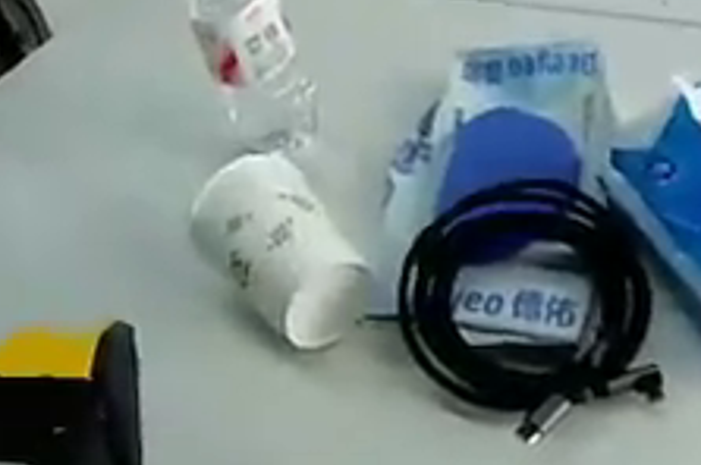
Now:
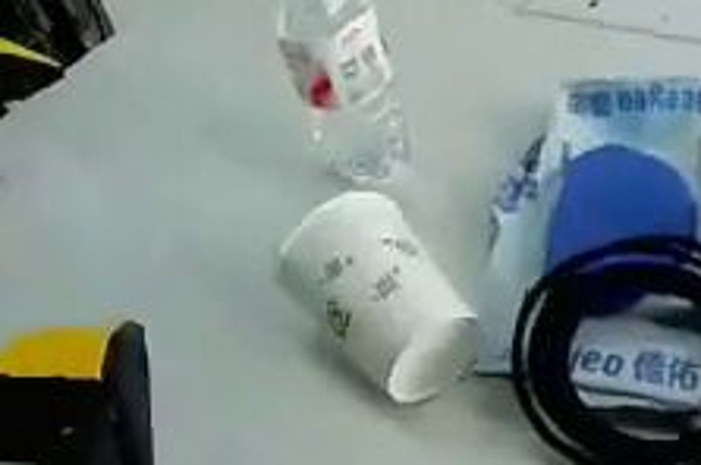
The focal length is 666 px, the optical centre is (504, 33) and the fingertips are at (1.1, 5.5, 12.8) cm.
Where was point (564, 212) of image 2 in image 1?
[455, 172]
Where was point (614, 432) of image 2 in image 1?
[495, 367]
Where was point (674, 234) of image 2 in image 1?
[557, 185]
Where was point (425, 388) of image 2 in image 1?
[326, 334]
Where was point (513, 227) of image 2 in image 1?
[409, 188]
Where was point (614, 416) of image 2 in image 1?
[495, 352]
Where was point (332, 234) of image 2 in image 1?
[235, 194]
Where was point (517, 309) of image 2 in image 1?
[404, 258]
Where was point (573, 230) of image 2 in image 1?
[462, 187]
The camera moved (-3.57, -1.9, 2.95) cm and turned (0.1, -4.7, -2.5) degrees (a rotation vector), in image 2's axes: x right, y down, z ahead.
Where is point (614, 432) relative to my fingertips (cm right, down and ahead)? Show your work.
Same point in image 1: (495, 367)
Lens distortion: too large to triangulate
Depth by eye ≈ 24.4 cm
Right of the camera ≈ 4.7 cm
Down from the camera ≈ 17.0 cm
Offset = (right, down, depth) − fingertips = (4.7, 17.0, 24.4) − (1.1, 5.5, 12.8) = (3.6, 11.5, 11.6) cm
Would closing now pinch that exact spot? no
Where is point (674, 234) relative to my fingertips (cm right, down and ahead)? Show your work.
Same point in image 1: (557, 185)
Lens distortion: too large to triangulate
Depth by eye ≈ 34.2 cm
Right of the camera ≈ 9.2 cm
Down from the camera ≈ 10.9 cm
Offset = (right, down, depth) − fingertips = (9.2, 10.9, 34.2) − (1.1, 5.5, 12.8) = (8.1, 5.4, 21.4) cm
Would closing now pinch that exact spot? no
